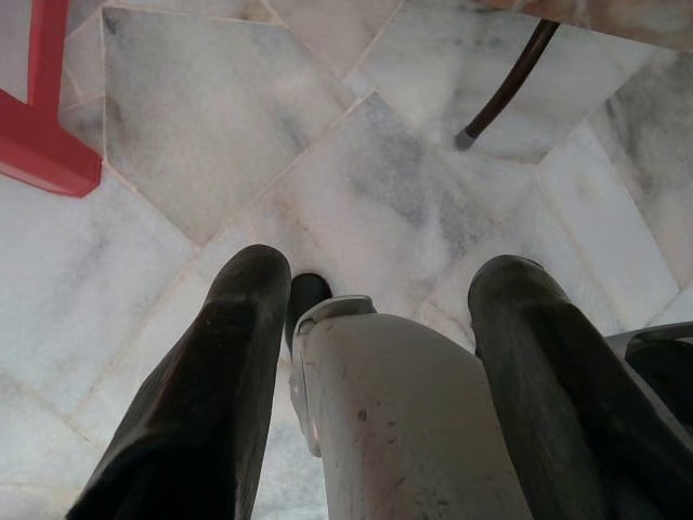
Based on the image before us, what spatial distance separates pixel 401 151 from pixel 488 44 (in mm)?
210

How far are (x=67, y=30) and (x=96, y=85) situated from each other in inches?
3.00

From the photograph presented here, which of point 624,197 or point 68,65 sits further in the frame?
point 624,197

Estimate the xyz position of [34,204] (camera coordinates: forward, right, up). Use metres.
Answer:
(0.574, -0.415, 0.075)

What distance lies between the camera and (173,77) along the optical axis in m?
0.59

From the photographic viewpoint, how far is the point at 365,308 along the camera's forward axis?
12.08 inches

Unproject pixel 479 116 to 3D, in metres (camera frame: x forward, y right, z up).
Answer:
(0.588, 0.174, 0.194)

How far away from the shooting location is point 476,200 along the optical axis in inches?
25.72

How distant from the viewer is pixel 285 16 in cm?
61.1

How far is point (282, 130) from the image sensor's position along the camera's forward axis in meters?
0.61

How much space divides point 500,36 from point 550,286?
2.249 ft

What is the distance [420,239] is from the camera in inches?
25.31

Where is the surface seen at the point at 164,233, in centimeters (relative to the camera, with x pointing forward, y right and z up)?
(59.4, -25.1, 3.7)

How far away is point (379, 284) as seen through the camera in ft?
2.09

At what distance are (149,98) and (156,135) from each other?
0.171ft

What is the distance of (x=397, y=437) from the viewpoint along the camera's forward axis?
11.2 centimetres

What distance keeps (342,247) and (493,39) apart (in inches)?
15.11

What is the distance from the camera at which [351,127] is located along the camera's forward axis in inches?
24.64

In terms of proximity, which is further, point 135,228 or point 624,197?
point 624,197

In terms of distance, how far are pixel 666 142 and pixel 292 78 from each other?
1.952 feet
